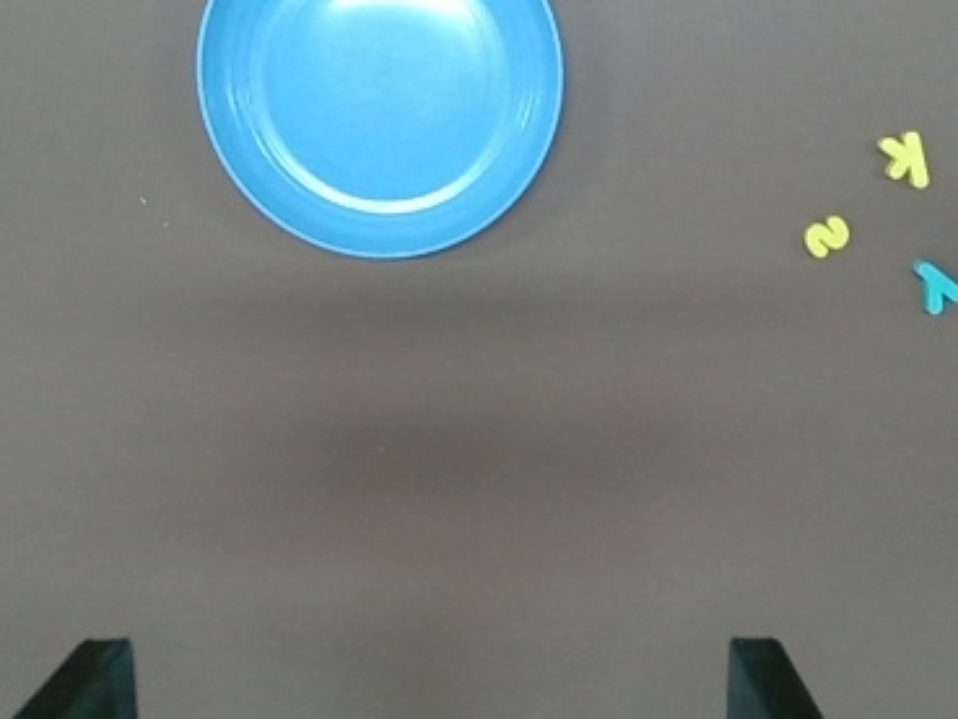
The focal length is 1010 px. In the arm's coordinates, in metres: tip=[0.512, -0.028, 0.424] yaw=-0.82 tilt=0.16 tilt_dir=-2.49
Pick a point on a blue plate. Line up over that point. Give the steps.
Blue plate: pixel (377, 50)
Going straight down, the gripper lands at: (490, 212)
Gap right in the picture ≈ -0.060 m
Gap up in the picture ≈ 0.089 m
Picture right, in the arm's axes = (cos(yaw), sin(yaw)) = (cos(-0.82), sin(-0.82)) = (0.682, -0.731)
Picture up, in the arm's axes = (-sin(yaw), cos(yaw)) = (0.731, 0.682)
Move = gap right × picture right + gap up × picture up = -0.060 × (0.682, -0.731) + 0.089 × (0.731, 0.682) = (0.024, 0.105) m
Goal = tip + move = (0.512, -0.028) + (0.024, 0.105) = (0.536, 0.077) m
Distance to move = √(0.024² + 0.105²) = 0.108 m
Lined up already (within 0.02 m)? 0.108 ≥ 0.02, so no
